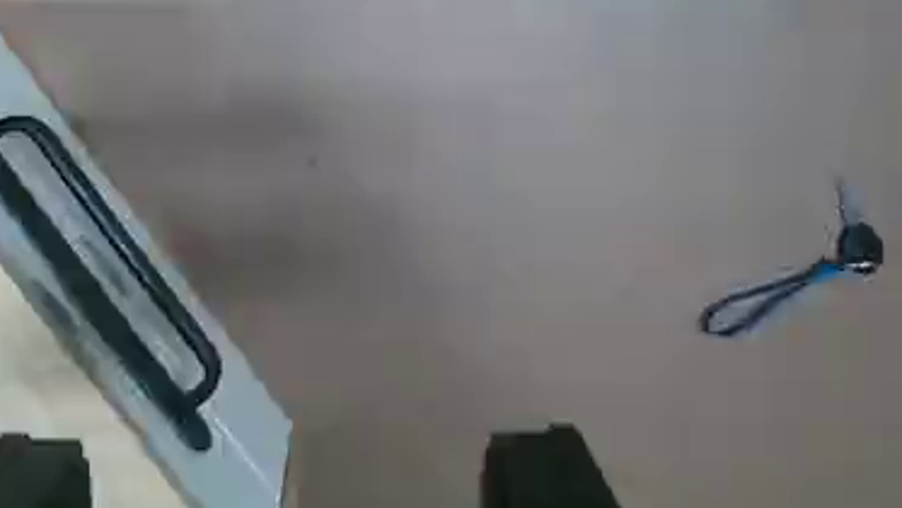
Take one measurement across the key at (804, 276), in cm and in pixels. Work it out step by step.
Physical size ≈ 10.5 cm
Edge pixels: (744, 332), (865, 221)
Size in the image = √((865 − 744)² + (332 − 221)²) = 164 px
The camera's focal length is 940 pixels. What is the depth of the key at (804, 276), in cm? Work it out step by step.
Distance = focal length × physical size ÷ size in the image = 940 × 10.5 ÷ 164 = 60.2 cm
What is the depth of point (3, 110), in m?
0.504
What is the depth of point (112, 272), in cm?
48.0
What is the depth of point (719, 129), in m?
0.593
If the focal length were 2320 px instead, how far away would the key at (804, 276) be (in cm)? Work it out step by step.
Distance = focal length × physical size ÷ size in the image = 2320 × 10.5 ÷ 164 = 148.5 cm
